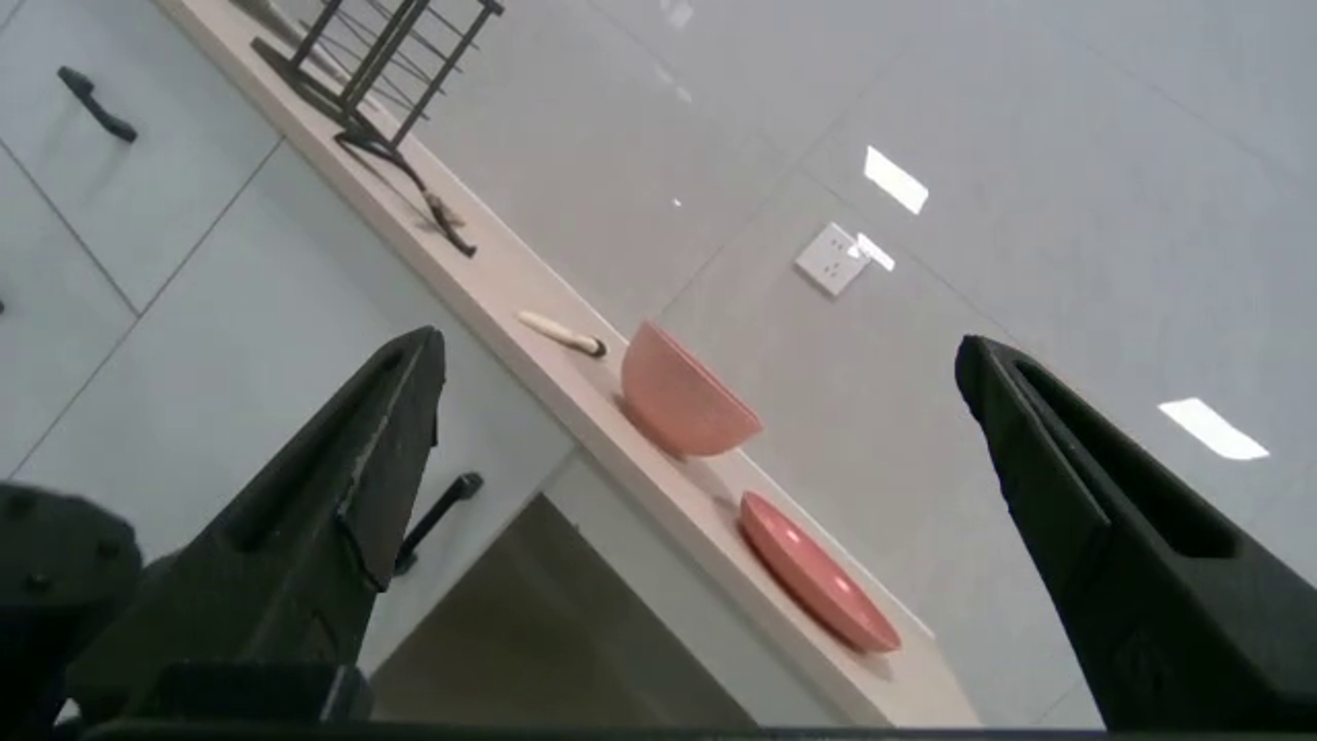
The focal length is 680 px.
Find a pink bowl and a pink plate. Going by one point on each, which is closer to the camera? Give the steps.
Pink bowl: pixel (680, 404), depth ≈ 55.6 cm
Pink plate: pixel (830, 595), depth ≈ 48.9 cm
Comparison: 48.9 < 55.6
Closer: pink plate
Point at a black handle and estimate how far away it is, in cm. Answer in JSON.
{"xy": [79, 83], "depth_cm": 65.2}
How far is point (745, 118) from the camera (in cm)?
107.7
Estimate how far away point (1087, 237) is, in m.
0.939
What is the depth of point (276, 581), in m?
0.071
